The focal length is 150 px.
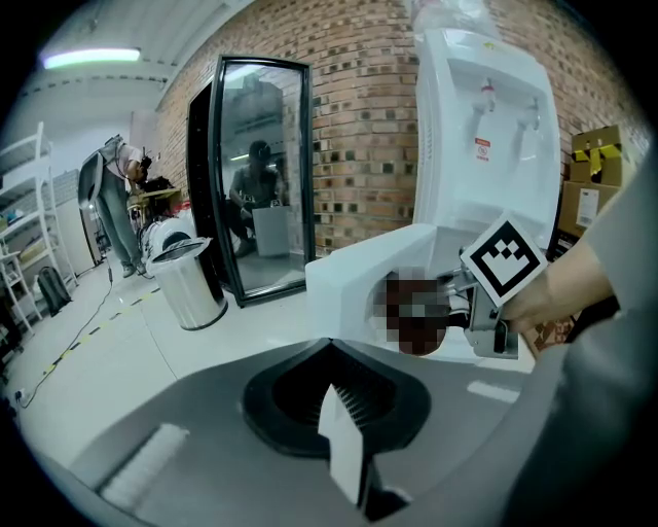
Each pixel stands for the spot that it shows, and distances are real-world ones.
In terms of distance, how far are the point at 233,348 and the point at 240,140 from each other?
729 mm

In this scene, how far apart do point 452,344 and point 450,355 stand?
0.039 m

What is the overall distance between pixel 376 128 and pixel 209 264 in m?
0.905

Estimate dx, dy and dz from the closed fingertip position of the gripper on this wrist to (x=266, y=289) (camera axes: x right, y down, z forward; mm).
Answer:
(-284, 69, 559)

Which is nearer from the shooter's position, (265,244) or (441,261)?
(441,261)

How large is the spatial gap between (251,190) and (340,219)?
1.404 ft

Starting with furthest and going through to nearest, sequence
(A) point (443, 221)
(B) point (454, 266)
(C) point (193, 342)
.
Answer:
(C) point (193, 342), (B) point (454, 266), (A) point (443, 221)

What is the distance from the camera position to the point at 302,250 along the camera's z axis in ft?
2.302

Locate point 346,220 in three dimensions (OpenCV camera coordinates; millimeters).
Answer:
(94, -207, 744)

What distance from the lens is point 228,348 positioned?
44.5 centimetres

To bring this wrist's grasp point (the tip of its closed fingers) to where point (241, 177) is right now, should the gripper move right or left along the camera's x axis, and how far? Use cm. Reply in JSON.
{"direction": "left", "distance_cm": 31.8}

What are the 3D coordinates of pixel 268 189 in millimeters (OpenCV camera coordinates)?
(-226, -280, 542)

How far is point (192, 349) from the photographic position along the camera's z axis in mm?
413

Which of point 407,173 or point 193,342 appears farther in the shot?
point 407,173

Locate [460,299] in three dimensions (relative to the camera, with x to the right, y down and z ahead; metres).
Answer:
(0.150, 0.041, 0.142)

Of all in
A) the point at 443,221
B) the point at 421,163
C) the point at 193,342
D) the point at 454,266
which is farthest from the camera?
the point at 193,342

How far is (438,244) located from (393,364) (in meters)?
0.319

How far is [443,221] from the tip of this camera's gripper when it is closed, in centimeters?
27.6

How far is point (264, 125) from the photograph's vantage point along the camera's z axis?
43.6 cm

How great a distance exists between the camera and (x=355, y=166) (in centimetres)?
62.3

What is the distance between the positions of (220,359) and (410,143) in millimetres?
1064

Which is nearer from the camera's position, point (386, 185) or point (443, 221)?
point (443, 221)

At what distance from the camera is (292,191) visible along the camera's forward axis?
1.930ft

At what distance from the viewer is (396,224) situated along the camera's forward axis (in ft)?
2.150

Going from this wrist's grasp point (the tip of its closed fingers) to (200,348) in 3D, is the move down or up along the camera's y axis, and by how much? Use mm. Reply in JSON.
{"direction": "down", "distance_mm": 257}

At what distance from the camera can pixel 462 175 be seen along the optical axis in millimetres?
202

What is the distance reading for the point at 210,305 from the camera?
53.5 centimetres
